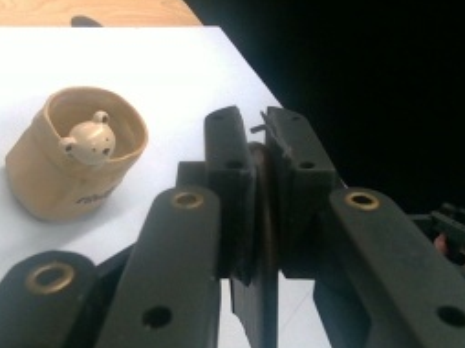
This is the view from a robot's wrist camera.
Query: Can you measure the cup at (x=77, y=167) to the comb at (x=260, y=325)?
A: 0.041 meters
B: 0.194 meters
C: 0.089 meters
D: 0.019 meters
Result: B: 0.194 meters
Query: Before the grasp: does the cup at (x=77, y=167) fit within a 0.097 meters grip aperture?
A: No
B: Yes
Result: B: Yes
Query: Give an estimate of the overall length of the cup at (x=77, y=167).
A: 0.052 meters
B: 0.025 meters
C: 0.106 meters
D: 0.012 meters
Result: C: 0.106 meters
